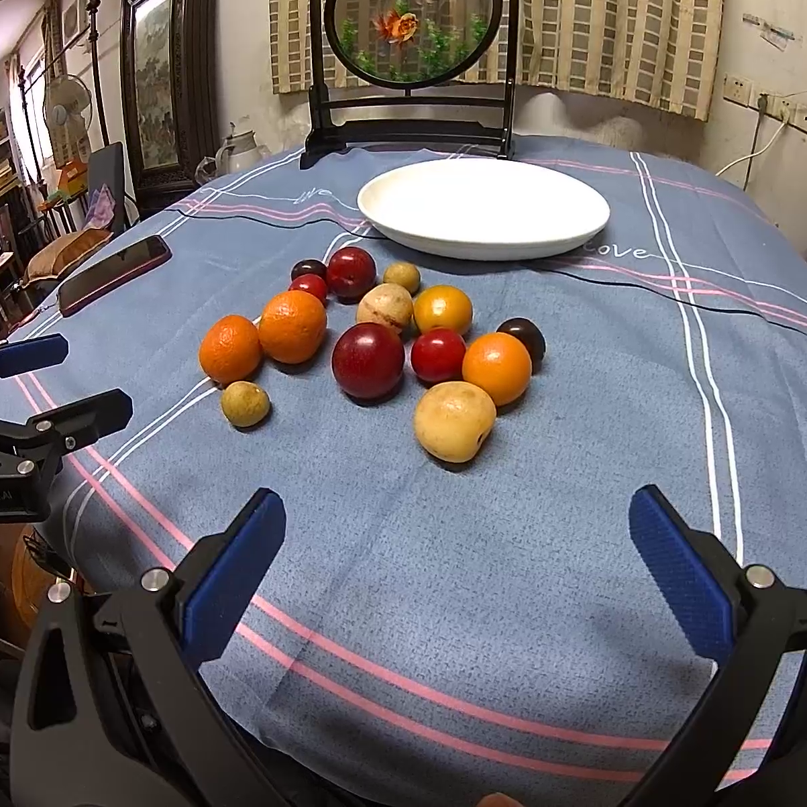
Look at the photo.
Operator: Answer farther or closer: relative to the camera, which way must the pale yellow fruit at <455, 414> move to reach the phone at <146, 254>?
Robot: farther
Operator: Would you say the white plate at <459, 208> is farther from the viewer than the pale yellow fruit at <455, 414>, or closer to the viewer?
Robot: farther
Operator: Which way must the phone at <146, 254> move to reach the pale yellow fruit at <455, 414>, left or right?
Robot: right
